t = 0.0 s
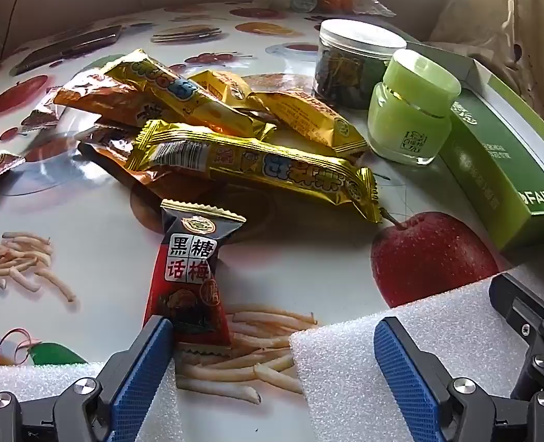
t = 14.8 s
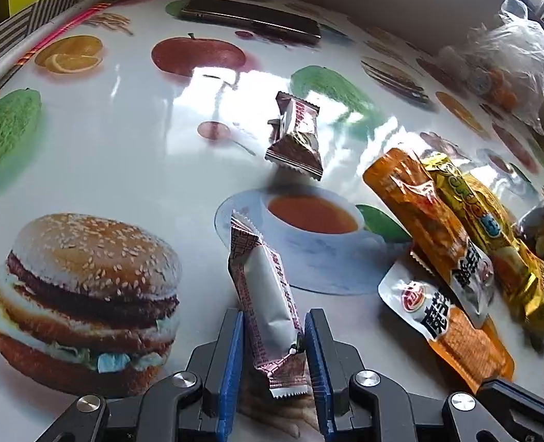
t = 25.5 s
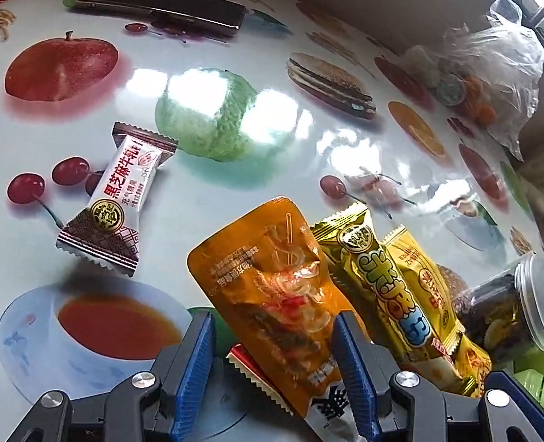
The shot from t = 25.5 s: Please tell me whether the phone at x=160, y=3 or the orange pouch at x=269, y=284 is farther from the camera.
the phone
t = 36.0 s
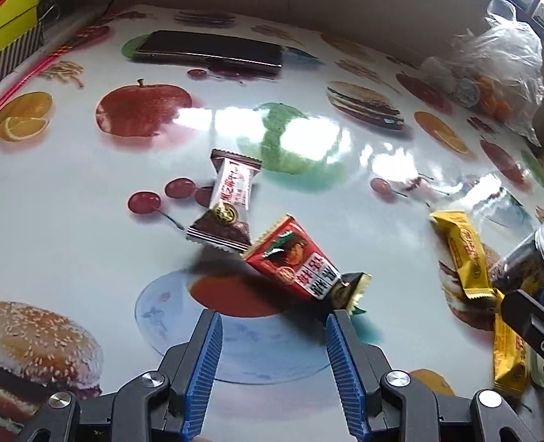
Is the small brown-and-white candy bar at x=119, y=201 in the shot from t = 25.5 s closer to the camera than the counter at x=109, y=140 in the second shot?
yep
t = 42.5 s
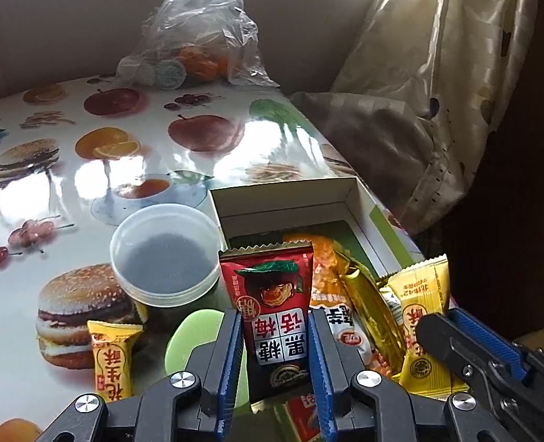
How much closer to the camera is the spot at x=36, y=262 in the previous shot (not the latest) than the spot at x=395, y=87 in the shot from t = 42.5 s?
48.4 centimeters
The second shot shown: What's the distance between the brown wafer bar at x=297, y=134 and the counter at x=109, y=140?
11.2 centimeters
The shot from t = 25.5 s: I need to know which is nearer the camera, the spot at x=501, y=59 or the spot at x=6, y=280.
the spot at x=6, y=280
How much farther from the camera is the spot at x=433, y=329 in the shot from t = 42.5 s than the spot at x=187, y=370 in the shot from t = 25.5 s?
5.1 centimeters
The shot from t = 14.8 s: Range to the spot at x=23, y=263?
11.5 centimeters
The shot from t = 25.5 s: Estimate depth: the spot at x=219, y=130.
18.3 centimeters
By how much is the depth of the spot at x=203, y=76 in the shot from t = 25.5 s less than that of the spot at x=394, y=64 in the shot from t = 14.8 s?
16.3 centimeters
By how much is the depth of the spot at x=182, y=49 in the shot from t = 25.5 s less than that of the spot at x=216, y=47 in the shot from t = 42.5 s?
17.8 centimeters
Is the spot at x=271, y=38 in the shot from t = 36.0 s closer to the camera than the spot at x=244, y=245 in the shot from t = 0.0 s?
nope
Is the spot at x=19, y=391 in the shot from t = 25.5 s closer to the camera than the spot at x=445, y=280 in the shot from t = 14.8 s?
yep
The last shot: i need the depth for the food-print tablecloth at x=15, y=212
23.3 centimeters
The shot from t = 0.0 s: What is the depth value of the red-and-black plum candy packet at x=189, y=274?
11.9 centimeters
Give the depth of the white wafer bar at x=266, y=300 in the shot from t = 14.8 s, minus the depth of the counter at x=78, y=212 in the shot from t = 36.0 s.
-5.2 centimeters
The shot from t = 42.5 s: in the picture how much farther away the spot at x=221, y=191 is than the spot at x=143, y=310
6.4 centimeters
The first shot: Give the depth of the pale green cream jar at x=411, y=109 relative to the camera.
16.7 centimeters
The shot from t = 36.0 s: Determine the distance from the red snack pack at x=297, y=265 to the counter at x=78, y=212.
13.6 centimeters
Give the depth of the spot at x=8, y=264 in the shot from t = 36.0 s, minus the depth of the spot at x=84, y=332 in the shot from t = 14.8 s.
2.8 centimeters
